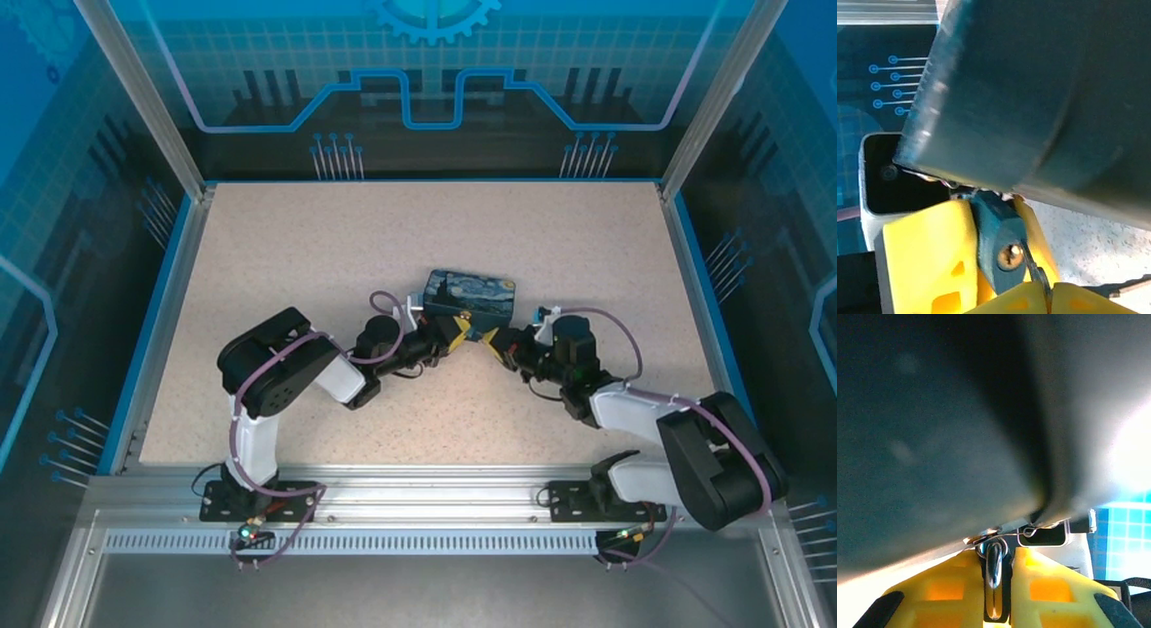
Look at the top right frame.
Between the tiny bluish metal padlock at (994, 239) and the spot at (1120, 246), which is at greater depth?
spot at (1120, 246)
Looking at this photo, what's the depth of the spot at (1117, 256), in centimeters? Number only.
23.5
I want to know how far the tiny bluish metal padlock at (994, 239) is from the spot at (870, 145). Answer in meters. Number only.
0.112
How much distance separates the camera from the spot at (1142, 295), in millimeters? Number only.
213
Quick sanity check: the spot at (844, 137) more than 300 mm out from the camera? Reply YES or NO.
YES
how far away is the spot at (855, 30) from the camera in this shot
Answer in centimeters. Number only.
84.6
